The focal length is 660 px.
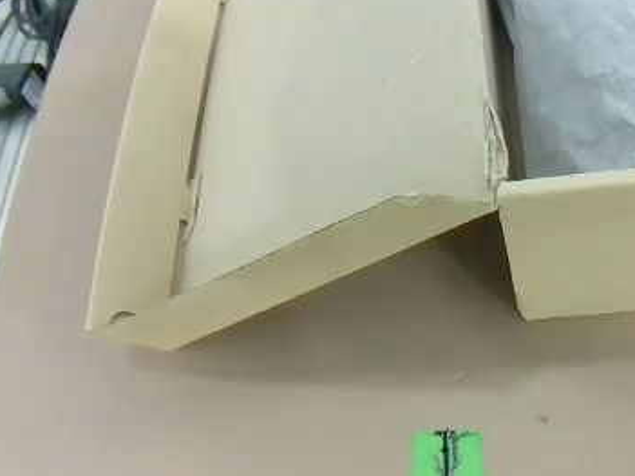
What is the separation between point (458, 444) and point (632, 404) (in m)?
0.155

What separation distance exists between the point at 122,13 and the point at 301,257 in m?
0.354

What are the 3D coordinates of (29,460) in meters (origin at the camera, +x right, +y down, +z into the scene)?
(-0.169, 0.125, 0.340)

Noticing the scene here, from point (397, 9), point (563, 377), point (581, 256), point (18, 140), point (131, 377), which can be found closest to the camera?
point (581, 256)

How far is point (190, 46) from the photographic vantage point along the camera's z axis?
0.399 metres

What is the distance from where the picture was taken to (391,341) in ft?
0.956

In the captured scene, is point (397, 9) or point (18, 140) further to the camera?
point (18, 140)

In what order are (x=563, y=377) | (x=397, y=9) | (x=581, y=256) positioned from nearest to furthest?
1. (x=581, y=256)
2. (x=397, y=9)
3. (x=563, y=377)

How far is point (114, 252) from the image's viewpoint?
32.6cm

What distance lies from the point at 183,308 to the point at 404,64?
12.7 centimetres

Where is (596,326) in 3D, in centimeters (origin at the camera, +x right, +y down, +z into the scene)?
(11.8, 3.8, 26.0)

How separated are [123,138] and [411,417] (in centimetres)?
21.4

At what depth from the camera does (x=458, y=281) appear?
11.46 inches

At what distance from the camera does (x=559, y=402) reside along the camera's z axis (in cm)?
25.3

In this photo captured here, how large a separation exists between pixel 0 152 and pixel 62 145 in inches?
11.27

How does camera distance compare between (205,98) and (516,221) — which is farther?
(205,98)

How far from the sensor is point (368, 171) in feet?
0.710

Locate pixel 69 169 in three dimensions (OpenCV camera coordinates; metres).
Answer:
(-0.167, -0.047, 0.419)

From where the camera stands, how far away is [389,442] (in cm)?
27.3

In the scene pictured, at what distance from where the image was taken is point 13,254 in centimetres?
40.9

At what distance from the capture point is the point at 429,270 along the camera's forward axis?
29.8 centimetres

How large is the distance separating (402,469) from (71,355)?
203 mm

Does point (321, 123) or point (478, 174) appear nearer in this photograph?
point (478, 174)
